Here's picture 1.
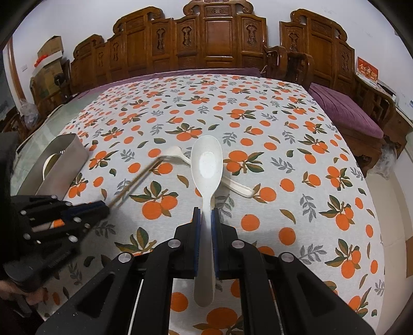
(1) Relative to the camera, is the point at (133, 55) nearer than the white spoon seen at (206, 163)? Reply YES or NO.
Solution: NO.
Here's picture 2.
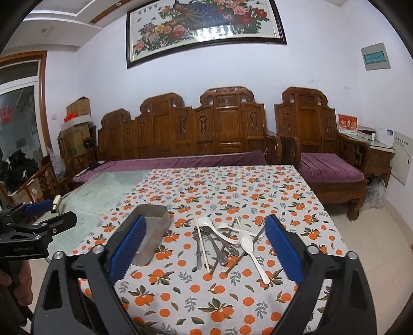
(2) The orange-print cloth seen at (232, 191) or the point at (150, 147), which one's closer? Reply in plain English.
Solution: That would be the orange-print cloth seen at (232, 191).
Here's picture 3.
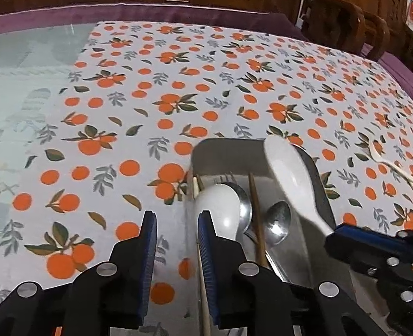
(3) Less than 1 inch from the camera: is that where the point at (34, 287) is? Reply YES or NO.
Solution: NO.
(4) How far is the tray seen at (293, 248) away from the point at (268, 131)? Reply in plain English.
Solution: About 6.5 inches apart.
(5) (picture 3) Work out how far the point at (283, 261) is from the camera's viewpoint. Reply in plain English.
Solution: It's about 9.0 inches away.
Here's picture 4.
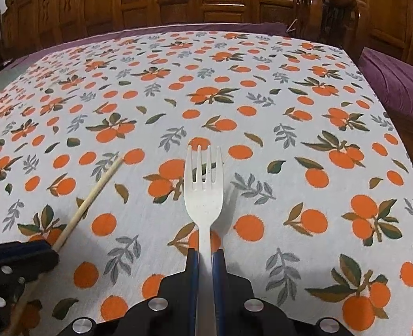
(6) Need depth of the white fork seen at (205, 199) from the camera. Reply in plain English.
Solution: 5.8 inches.
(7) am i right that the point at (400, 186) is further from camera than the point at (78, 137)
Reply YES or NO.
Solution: NO.
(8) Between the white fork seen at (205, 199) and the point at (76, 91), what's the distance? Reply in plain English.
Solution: Just about 13.0 inches.
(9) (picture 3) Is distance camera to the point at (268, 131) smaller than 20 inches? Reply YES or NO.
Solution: YES.
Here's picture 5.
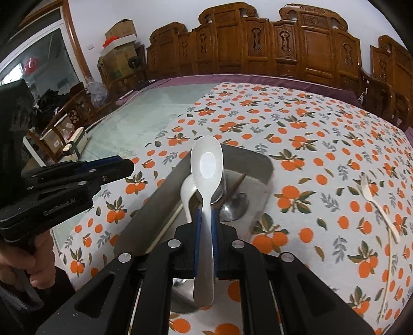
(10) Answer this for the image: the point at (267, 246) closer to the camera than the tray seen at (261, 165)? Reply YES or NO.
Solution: YES.
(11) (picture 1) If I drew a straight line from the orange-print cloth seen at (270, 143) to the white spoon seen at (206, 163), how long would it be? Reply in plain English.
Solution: I'd say 5.6 inches.
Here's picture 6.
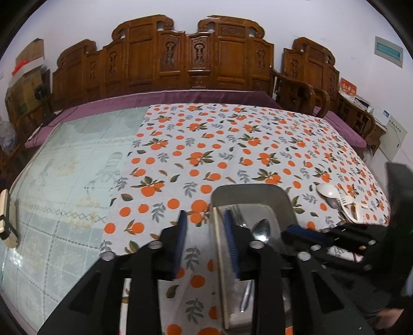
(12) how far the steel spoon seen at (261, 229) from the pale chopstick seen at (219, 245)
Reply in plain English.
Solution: Roughly 2.6 inches.
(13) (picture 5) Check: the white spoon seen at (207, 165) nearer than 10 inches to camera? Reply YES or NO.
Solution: YES.
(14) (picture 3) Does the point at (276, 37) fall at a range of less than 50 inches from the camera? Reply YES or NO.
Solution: YES.
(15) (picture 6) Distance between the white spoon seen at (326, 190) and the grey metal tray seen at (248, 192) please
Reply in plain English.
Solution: Roughly 8.0 inches.
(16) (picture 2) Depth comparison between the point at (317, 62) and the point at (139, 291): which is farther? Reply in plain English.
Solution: I think the point at (317, 62).
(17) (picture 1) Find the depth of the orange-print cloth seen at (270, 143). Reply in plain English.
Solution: Approximately 9.5 inches.
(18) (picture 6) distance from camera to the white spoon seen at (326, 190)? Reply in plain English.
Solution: Estimated at 10.9 inches.
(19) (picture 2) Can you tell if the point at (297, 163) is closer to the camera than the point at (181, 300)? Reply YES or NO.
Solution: NO.
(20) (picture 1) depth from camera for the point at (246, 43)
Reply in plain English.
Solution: 32.6 inches or so.
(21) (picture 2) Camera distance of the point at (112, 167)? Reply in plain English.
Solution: Maybe 59.5 inches.
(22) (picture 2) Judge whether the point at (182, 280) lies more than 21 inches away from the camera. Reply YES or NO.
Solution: NO.
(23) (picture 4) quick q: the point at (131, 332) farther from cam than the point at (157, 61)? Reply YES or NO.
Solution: NO.
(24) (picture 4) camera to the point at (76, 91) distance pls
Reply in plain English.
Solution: It's 13.7 inches away.
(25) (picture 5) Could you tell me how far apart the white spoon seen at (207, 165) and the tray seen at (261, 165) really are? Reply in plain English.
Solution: It's about 3.6 inches.
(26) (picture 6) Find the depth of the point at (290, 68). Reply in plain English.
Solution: That's 38.7 inches.
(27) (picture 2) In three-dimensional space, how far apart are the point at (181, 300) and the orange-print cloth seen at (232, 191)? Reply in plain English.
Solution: approx 18.3 inches
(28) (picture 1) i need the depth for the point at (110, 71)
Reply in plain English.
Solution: Around 43.2 inches.
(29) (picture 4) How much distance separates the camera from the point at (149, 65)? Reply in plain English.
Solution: Depth: 15.0 inches.
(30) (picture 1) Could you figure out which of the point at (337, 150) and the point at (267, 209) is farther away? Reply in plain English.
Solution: My answer is the point at (337, 150).
